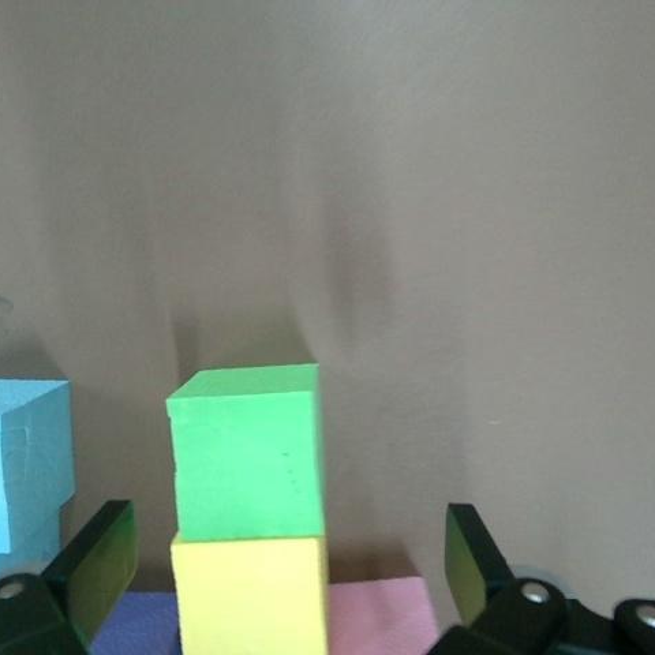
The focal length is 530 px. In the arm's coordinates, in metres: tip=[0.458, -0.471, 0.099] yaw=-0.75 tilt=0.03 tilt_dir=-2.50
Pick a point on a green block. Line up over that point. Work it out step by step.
Green block: at (244, 423)
Going straight down, the gripper lands at: (298, 474)
Offset right in the picture: about -0.020 m
Offset up in the picture: about 0.021 m
Picture right, in the arm's axes = (cos(yaw), sin(yaw)) = (cos(-0.75), sin(-0.75)) = (0.732, -0.682)
Picture up, in the arm's axes = (-sin(yaw), cos(yaw)) = (0.682, 0.732)
Move = offset right * picture right + offset up * picture up = -0.020 * (0.732, -0.682) + 0.021 * (0.682, 0.732) = (0.000, 0.029) m
New position = tip + move = (0.458, -0.471) + (0.000, 0.029) = (0.458, -0.442) m
Length of the move = sqrt(0.000^2 + 0.029^2) = 0.029 m
Lined up before the move (within 0.02 m)? 0.029 >= 0.02, so no
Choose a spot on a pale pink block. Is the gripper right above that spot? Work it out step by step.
Pale pink block: at (381, 617)
Going straight down, the gripper lands at: (298, 474)
Offset right in the picture: about 0.039 m
Offset up in the picture: about -0.106 m
Picture right, in the arm's axes = (cos(yaw), sin(yaw)) = (cos(-0.75), sin(-0.75)) = (0.732, -0.682)
Picture up, in the arm's axes = (-sin(yaw), cos(yaw)) = (0.682, 0.732)
Move = offset right * picture right + offset up * picture up = 0.039 * (0.732, -0.682) + (-0.106) * (0.682, 0.732) = (-0.044, -0.104) m
New position = tip + move = (0.458, -0.471) + (-0.044, -0.104) = (0.414, -0.575) m
Length of the move = sqrt((-0.044)^2 + (-0.104)^2) = 0.113 m
Lined up (within 0.02 m)? 0.113 >= 0.02, so no
